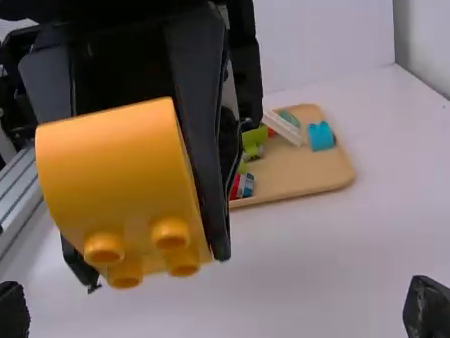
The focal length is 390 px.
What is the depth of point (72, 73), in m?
0.132
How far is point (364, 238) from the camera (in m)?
0.412
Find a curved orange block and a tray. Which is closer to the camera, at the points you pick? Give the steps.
Curved orange block: pixel (115, 168), depth ~ 8.8 cm
Tray: pixel (320, 175), depth ~ 52.8 cm
Comparison: 8.8 < 52.8
Closer: curved orange block
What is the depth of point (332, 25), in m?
0.784
